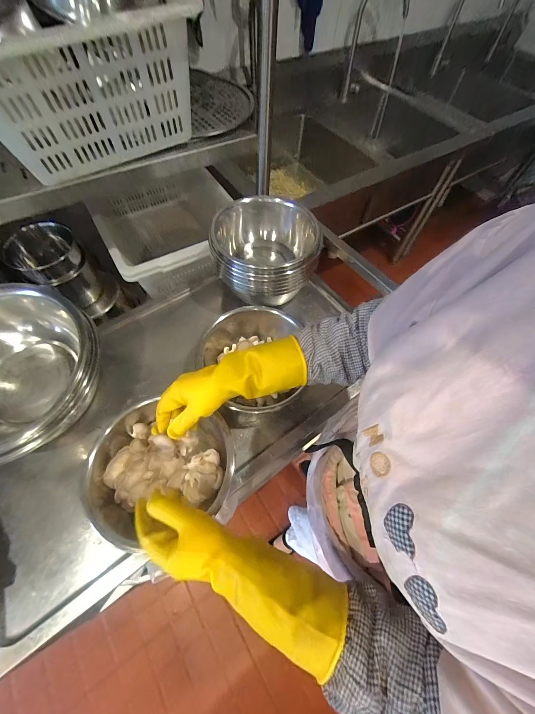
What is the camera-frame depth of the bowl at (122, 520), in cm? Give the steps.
Edges: (139, 403), (139, 552)
Physical size across the view ≈ 26.6 cm
Size in the image = 552 − 403 = 149 px
Focal length ≈ 280 px
Depth = focal length × physical size ÷ size in the image = 280 × 26.6 ÷ 149 = 50.0 cm
